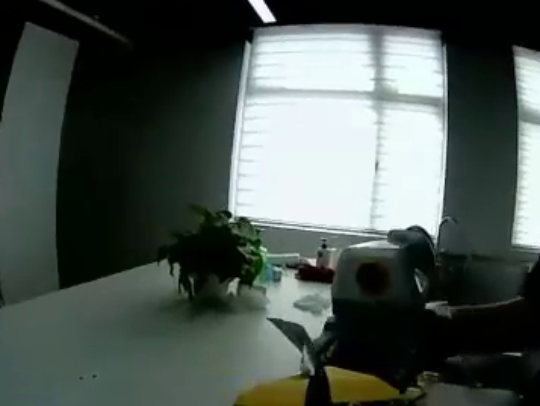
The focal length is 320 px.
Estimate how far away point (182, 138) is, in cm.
267.8
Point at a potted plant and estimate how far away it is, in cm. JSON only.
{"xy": [217, 253], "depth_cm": 108.9}
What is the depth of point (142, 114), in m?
2.71
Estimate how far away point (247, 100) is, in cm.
266.5
